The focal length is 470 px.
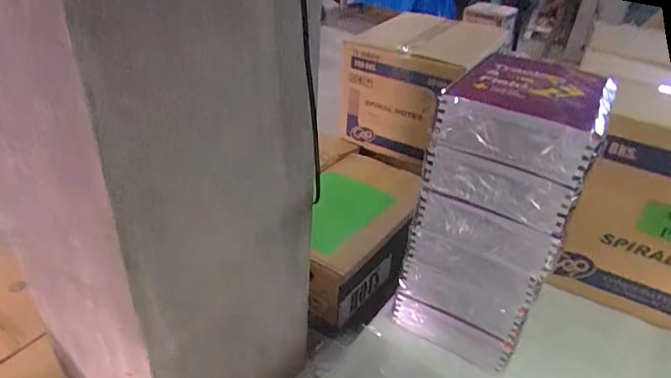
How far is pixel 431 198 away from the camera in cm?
54.5

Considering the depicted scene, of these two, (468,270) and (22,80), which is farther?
(468,270)

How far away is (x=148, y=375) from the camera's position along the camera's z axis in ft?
1.601

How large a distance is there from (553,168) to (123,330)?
45.0 cm

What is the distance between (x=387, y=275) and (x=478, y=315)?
1.411ft

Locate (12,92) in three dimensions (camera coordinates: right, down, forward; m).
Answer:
(-0.246, -0.074, 0.359)

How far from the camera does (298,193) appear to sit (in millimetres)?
612

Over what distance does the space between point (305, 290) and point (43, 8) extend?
0.470 m

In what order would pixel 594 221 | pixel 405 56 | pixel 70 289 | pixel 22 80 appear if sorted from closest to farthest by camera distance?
pixel 22 80
pixel 70 289
pixel 594 221
pixel 405 56

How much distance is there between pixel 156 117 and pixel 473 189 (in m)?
0.335

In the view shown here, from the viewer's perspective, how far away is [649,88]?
2.810ft

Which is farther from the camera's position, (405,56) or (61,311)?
(405,56)

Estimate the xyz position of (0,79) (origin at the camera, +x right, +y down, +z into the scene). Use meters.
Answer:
(-0.257, -0.084, 0.362)

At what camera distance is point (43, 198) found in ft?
1.420

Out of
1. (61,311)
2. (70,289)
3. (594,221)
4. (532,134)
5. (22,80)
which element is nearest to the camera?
(22,80)

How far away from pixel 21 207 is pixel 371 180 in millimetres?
904

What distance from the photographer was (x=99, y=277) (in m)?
0.444

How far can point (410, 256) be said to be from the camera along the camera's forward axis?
1.948ft

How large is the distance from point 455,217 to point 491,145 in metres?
0.095

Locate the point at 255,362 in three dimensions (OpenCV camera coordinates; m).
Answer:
(-0.107, 0.231, 0.632)

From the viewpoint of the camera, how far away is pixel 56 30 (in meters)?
0.279

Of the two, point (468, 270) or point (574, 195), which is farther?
point (468, 270)

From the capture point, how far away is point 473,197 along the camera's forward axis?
526 millimetres
